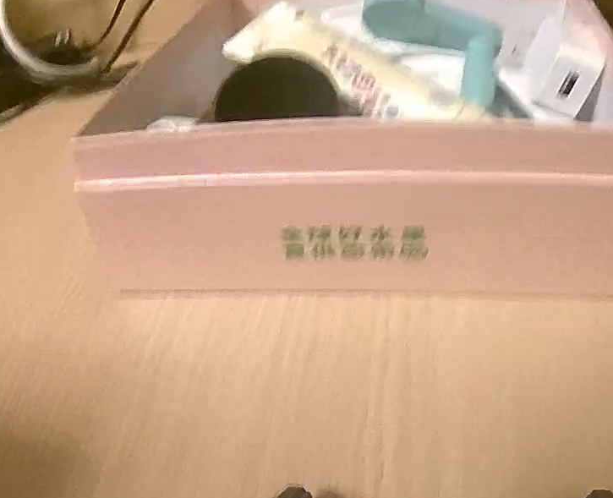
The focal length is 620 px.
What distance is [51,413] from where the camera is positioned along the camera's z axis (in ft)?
0.675

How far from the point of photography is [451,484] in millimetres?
162

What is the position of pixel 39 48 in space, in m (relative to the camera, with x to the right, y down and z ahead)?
(-0.214, -0.160, 0.446)

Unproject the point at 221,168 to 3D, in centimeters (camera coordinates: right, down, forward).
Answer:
(-2.8, -2.6, 20.1)

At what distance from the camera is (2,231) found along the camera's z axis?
0.305m

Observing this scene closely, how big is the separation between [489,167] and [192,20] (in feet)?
0.612

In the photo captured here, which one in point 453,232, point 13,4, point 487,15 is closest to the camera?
point 453,232

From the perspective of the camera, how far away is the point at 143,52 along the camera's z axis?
469mm

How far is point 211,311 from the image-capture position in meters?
0.231

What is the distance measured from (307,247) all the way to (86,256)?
0.378 ft

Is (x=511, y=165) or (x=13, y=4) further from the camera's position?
(x=13, y=4)

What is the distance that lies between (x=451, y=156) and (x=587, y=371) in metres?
0.081

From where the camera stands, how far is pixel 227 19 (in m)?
0.343

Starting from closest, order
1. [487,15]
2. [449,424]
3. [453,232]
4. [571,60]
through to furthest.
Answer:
[449,424]
[453,232]
[571,60]
[487,15]

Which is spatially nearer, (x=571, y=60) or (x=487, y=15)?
(x=571, y=60)

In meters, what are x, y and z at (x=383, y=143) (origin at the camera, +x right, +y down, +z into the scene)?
(0.022, -0.032, 0.186)

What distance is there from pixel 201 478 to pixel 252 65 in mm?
146

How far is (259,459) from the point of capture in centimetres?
17.9

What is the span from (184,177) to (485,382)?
0.118 metres

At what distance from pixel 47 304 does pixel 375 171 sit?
0.151 meters

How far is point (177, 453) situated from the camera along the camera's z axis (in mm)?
185

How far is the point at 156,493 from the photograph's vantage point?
17.5cm

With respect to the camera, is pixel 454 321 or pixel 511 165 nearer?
pixel 511 165
